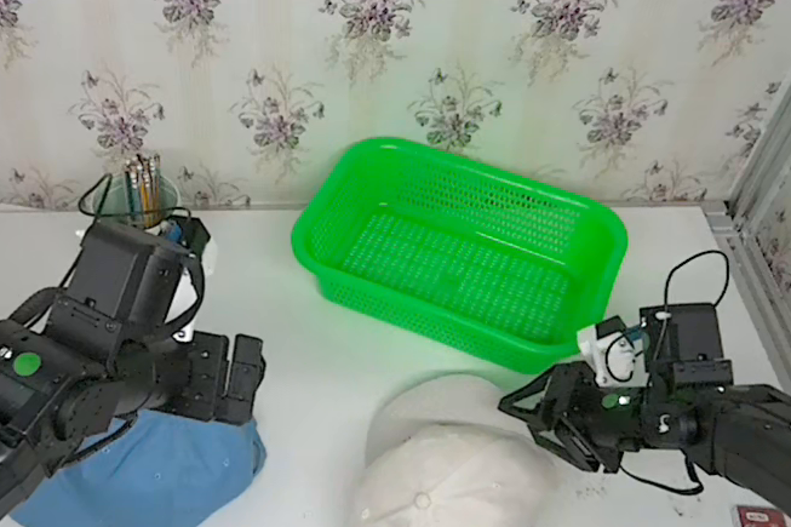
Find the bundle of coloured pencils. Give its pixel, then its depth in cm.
(143, 175), 102.2 cm
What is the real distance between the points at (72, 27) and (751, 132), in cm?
89.8
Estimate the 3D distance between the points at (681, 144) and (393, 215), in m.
0.402
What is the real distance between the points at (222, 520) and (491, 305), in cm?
43.7
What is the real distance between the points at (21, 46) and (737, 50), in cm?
88.3
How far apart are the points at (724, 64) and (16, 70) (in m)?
0.887
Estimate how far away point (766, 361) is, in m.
1.079
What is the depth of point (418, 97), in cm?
114.9
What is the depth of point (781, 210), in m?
1.206
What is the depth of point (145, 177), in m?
1.025
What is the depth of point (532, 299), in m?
1.133
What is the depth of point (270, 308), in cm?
110.9
